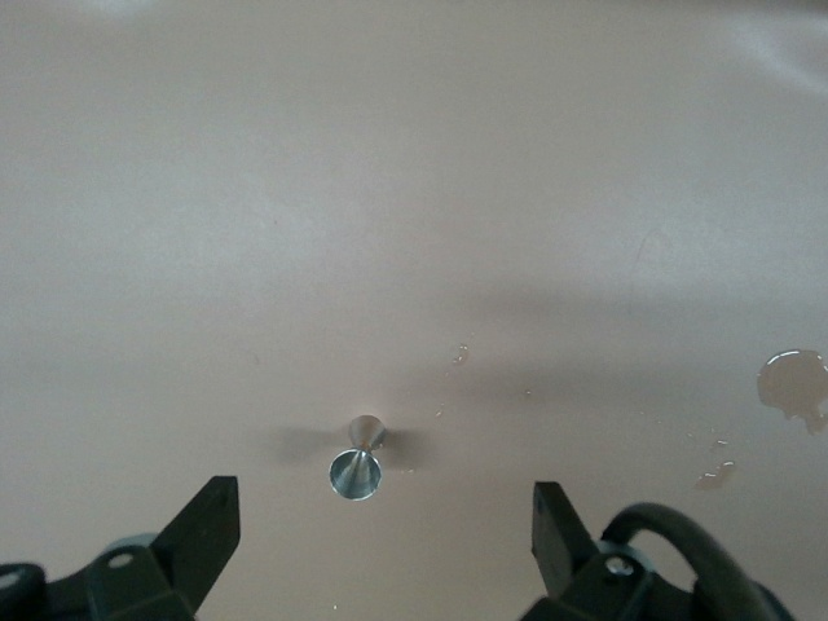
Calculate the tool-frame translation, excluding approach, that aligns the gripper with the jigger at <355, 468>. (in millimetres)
Left: 49 millimetres; down: 107 millimetres
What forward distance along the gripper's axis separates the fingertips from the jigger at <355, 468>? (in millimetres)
Around 295 millimetres
